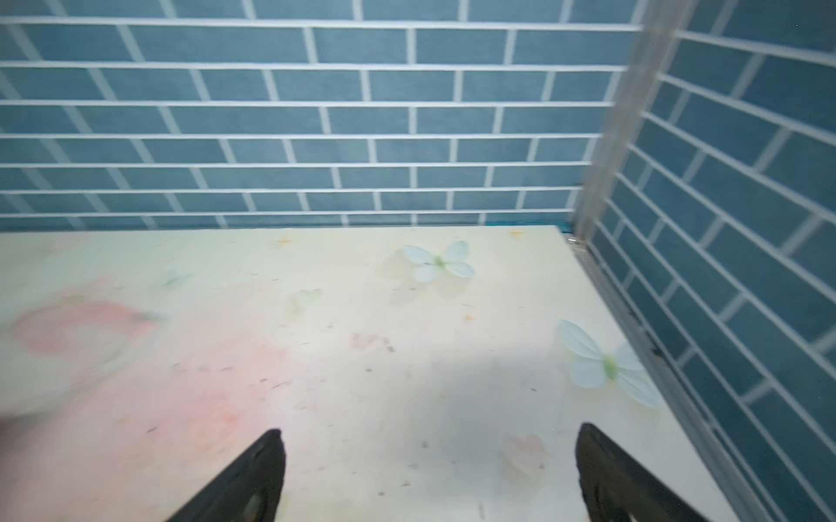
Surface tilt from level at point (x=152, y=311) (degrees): 0
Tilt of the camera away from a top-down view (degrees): 50
